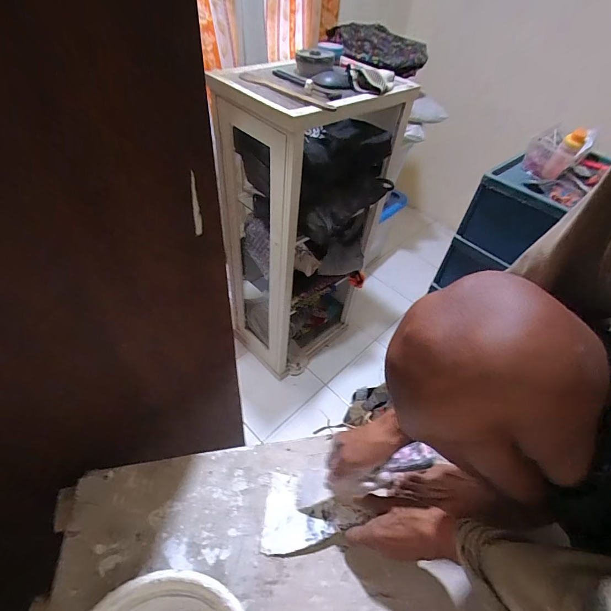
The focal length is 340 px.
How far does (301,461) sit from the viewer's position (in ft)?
1.685

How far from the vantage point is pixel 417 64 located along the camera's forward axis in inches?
51.20

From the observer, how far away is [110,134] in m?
0.395

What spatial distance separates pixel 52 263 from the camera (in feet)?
1.595

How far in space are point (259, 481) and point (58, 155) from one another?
495 mm

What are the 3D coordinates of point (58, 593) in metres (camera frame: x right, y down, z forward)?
(-0.280, 0.327, 0.391)

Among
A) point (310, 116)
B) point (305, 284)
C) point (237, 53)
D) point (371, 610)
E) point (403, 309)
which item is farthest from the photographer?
point (403, 309)

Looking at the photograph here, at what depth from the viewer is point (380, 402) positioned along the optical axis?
4.695 ft

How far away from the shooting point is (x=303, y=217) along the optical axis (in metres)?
1.054

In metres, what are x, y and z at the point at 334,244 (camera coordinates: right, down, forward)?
(0.104, -0.219, 1.238)

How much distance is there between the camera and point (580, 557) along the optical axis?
0.285 m

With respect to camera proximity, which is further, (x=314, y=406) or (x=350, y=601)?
(x=314, y=406)

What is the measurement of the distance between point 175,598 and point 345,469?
228 mm

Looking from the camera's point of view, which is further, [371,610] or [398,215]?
[398,215]

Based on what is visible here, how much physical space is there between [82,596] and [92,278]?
1.281ft

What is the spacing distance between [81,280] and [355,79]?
32.70 inches

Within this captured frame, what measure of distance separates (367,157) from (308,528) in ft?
3.108

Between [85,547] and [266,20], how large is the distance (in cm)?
186.4

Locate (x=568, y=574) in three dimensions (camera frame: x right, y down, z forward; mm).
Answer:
(215, 220, 282)

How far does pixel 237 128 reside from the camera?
3.161ft

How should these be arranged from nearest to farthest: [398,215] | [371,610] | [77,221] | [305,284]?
1. [371,610]
2. [77,221]
3. [305,284]
4. [398,215]

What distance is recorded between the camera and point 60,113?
1.261 ft
